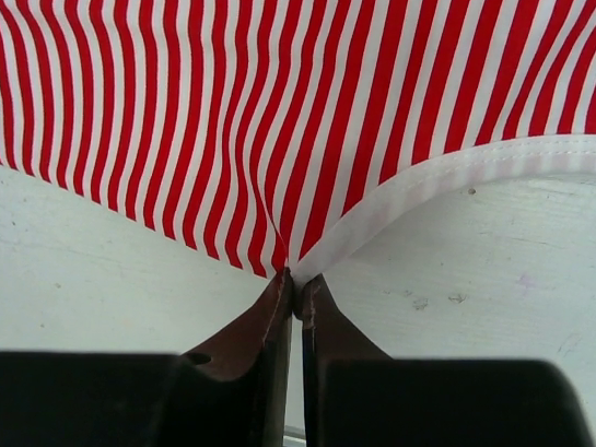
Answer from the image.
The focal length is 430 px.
> Need the farther of the spot at [110, 146] and the spot at [68, 283] from the camera.
spot at [68, 283]
> Pick the nearer of the spot at [37, 131] and the spot at [334, 15].
spot at [334, 15]
> How far away from the viewer does the spot at [430, 216] sit in cm? Leave out the unit.
16.5
> Tell me the distance from the viewpoint to the spot at [211, 77]. Use cm. Leave out the unit.
16.3
